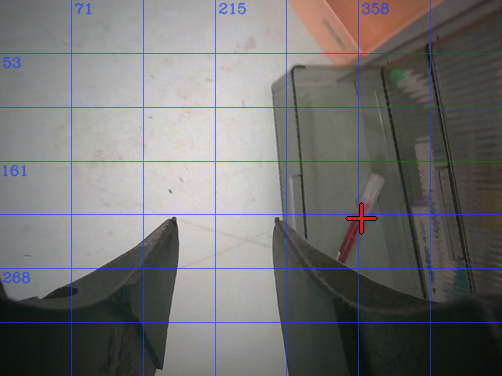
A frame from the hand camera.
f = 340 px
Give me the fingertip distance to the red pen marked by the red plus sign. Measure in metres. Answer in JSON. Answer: {"answer_m": 0.22}
